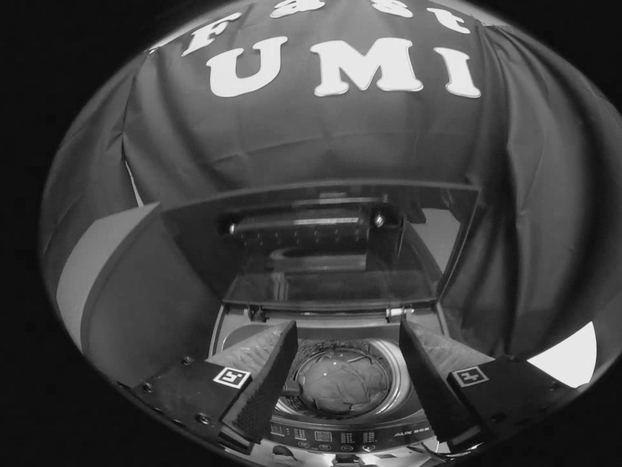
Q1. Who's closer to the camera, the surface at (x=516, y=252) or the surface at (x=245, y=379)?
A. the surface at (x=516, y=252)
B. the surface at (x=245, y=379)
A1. B

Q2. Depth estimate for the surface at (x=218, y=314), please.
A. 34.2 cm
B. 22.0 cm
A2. A

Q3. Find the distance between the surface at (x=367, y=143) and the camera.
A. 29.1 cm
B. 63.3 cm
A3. B

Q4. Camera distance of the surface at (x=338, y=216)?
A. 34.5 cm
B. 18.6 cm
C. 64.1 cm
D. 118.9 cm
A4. B

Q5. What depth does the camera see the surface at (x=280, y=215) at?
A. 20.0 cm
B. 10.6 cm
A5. A

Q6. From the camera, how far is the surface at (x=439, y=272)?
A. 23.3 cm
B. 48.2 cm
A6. A

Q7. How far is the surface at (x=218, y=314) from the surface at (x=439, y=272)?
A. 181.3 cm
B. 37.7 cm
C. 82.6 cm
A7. B

